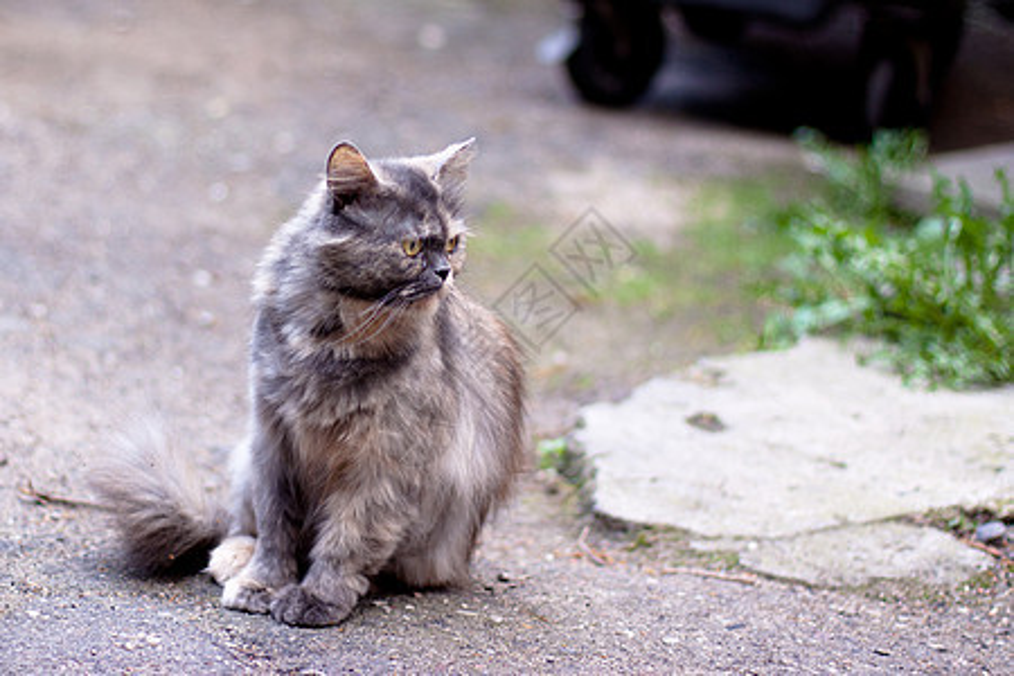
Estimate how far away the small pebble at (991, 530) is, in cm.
339.3
